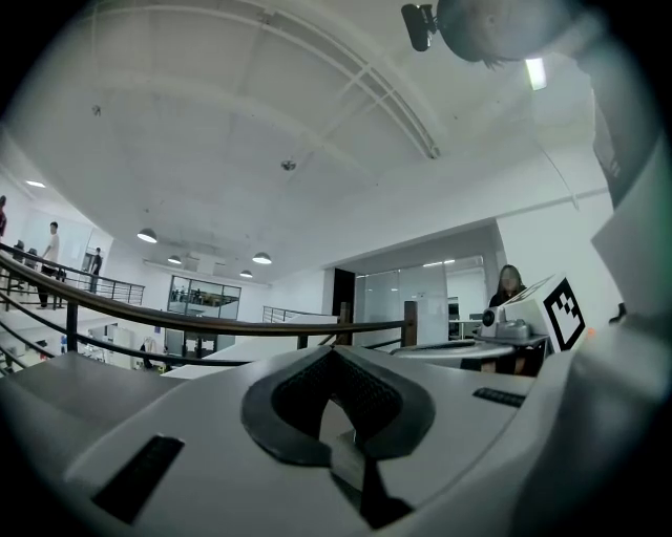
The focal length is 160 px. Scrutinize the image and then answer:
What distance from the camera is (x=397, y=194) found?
248.4 cm

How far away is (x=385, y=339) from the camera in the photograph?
4.229 m

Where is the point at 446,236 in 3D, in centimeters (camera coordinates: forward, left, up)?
(208.6, -173.9, 50.7)

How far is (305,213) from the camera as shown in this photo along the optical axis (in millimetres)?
4285

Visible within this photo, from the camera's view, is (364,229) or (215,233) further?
(215,233)

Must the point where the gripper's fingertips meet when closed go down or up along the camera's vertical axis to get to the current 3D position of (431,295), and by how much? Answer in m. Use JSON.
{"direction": "down", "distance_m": 0.585}

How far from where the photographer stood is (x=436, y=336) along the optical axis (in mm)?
3245

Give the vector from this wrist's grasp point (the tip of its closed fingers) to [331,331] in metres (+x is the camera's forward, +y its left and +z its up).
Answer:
(1.036, 0.016, -0.416)

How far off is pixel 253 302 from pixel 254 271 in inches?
56.06

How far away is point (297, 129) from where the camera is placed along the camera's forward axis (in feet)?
6.266

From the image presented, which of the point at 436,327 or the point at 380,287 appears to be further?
the point at 380,287

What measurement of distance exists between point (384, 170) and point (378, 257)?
183.9 cm

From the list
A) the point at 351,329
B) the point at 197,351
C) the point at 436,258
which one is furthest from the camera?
the point at 197,351

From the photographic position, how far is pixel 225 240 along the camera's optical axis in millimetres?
5838

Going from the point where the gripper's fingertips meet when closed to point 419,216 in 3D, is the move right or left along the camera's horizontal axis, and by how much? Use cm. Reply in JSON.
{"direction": "right", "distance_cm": 128.9}

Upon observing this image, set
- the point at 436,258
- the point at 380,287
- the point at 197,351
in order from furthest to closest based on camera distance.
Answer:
1. the point at 197,351
2. the point at 380,287
3. the point at 436,258

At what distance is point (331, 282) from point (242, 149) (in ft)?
12.327

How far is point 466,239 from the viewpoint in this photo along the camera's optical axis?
7.081 feet

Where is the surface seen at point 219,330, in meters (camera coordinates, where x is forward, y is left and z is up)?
(0.718, 0.602, -0.329)

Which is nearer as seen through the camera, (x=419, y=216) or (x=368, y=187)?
(x=419, y=216)

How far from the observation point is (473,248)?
247.5cm

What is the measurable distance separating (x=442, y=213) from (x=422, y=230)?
364 mm

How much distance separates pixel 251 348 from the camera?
6.606 ft

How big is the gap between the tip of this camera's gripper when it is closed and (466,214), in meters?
2.373

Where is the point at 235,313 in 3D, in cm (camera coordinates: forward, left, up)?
(643.5, 437.8, -197.4)

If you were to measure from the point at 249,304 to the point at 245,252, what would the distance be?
2.417 m

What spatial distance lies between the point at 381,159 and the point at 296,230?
349.5cm
